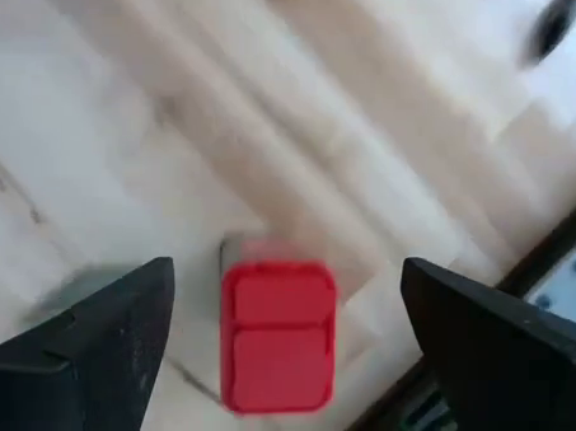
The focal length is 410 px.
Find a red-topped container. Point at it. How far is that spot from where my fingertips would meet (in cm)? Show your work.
Where the fingertips would meet: at (292, 274), depth: about 10.9 cm
Red-topped container: at (276, 336), depth: about 16.5 cm
Ahead = object depth - fingertip depth = 16.5 - 10.9 = 5.6 cm
Right of the fingertips: about -0.1 cm
Down from the fingertips: about 3.5 cm
Distance = sqrt(ahead^2 + right^2 + down^2) = sqrt(5.6^2 + (-0.1)^2 + 3.5^2) = 6.6 cm
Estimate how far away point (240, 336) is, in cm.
16.4
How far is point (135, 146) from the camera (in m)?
0.234
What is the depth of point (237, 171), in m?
0.240
